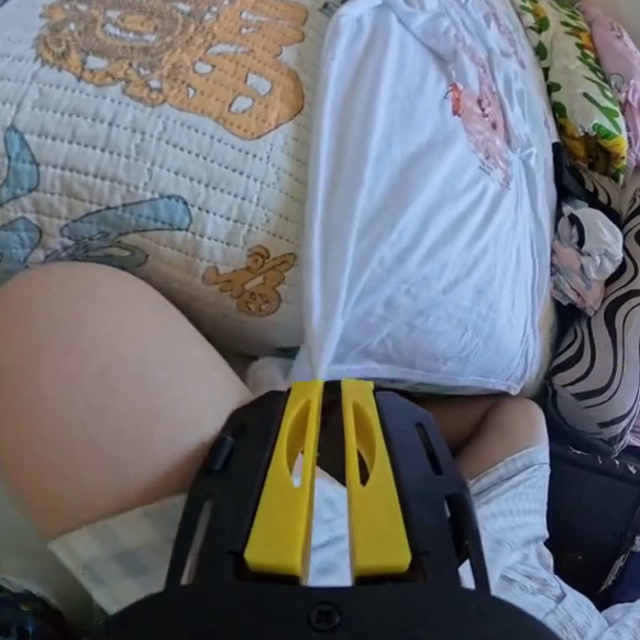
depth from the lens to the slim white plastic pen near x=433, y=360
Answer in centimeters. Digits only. no slim white plastic pen in this image
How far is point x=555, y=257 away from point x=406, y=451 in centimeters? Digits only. 79.6
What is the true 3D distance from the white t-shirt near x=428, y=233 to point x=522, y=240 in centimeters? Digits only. 29.5
